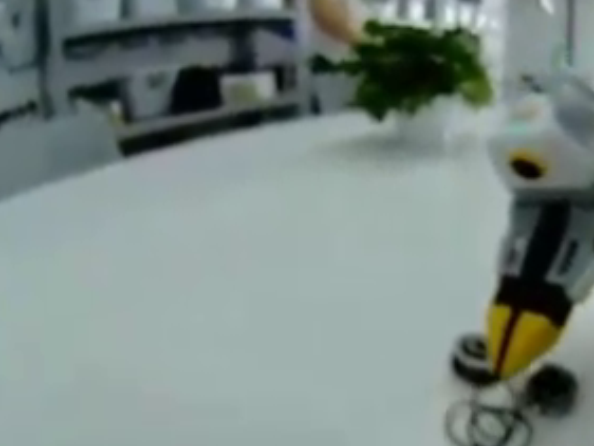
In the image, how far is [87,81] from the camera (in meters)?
2.423

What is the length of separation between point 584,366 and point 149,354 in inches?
14.29

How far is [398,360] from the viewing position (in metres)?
0.329

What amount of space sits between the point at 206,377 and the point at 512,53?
17.040 ft

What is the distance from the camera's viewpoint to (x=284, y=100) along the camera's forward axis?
2716mm

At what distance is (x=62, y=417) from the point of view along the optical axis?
0.291 meters

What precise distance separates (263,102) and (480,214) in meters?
2.221

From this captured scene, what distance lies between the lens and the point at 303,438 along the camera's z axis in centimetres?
26.5

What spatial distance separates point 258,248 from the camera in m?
0.545

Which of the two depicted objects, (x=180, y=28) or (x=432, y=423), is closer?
(x=432, y=423)

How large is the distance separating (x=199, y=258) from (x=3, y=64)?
7.990 feet

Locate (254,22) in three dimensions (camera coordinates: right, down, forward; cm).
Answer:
(-28.4, -122.4, 255.4)

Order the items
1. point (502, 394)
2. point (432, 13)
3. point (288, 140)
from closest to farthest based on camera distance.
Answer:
point (502, 394) → point (288, 140) → point (432, 13)

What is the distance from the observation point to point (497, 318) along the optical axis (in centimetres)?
26.5

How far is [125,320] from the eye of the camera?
0.418 metres

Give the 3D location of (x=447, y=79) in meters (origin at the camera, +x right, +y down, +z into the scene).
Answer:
(0.303, -0.307, 0.871)

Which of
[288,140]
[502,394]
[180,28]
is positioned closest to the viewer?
[502,394]

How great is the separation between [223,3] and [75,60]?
93.8cm

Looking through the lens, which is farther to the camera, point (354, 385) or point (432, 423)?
point (354, 385)

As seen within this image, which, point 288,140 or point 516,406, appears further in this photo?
point 288,140

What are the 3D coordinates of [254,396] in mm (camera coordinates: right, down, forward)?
(-33, 124, 307)

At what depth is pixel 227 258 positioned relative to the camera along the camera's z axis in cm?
52.8

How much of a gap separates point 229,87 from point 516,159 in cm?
253.8
